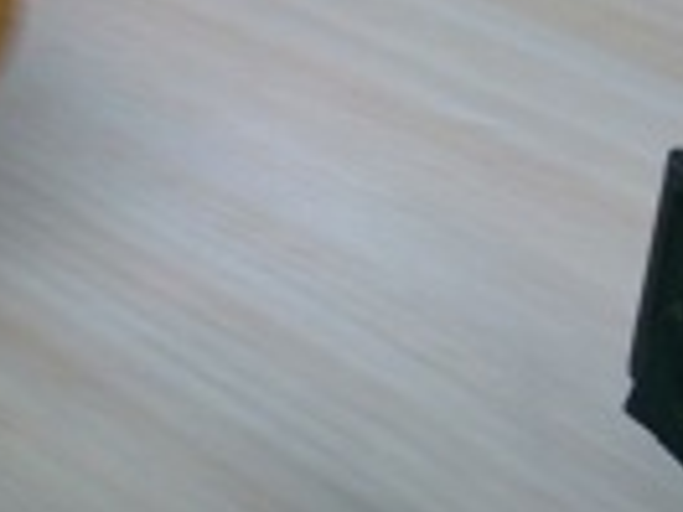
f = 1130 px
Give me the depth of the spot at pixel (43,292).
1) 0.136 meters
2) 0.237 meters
1) 0.136 meters
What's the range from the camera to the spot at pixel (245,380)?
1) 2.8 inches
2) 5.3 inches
2) 5.3 inches
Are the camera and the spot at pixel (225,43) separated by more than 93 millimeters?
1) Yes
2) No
1) Yes
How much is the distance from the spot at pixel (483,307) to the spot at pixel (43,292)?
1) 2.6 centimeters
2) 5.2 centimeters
2) 5.2 centimeters
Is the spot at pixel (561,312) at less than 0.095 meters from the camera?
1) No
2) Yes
1) No
